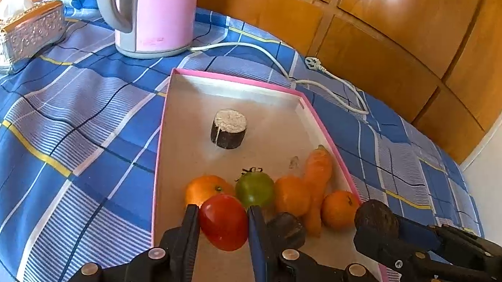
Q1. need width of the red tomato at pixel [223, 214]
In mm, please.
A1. approx. 24 mm

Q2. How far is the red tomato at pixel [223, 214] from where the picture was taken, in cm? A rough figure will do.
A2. approx. 11 cm

